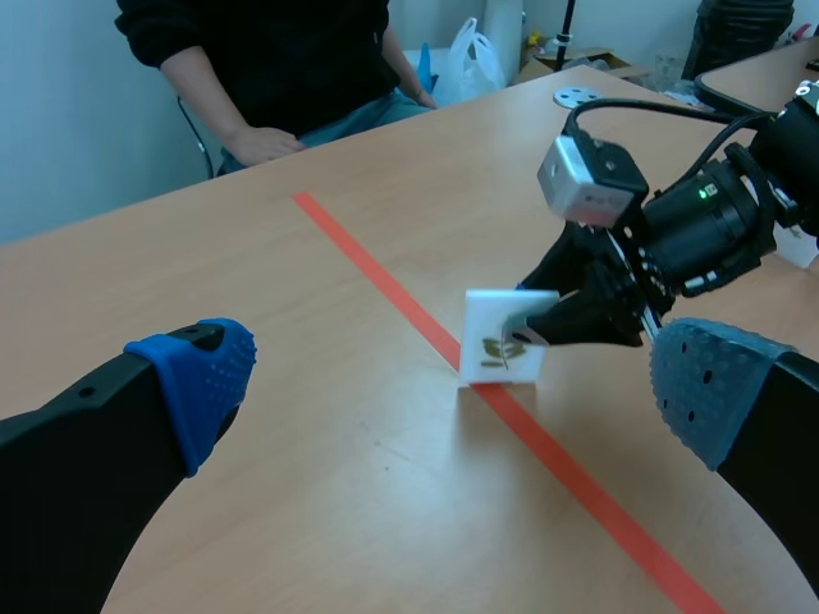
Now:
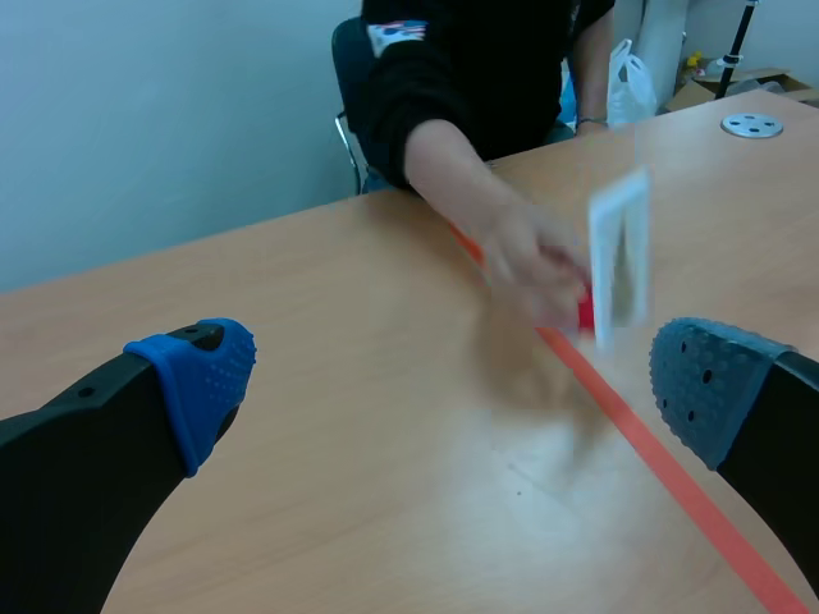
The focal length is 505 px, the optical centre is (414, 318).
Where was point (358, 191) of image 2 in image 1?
[211, 173]
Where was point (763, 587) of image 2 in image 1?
[604, 515]
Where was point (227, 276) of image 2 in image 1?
[48, 281]
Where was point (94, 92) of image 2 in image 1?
out of view
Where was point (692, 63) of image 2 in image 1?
[533, 41]
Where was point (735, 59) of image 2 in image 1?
[566, 38]
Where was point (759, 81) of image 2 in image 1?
[590, 59]
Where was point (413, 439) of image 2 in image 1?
[275, 431]
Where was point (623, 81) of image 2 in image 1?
[473, 58]
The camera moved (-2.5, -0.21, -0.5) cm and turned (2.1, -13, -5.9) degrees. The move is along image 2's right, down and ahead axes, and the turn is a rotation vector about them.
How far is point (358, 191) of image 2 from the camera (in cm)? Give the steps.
In image 1: (211, 173)
Lens distortion: small
With the camera's turn undone = (211, 173) rotated by (-2.1, 13, 5.9) degrees = (350, 188)
Parallax in x = 350 - 358 = -8 px, too small to triangulate
Estimated depth ≈ 122.6 cm
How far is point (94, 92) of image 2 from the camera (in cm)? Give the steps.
In image 1: out of view, so can't triangulate
Estimated depth ≈ 82.9 cm
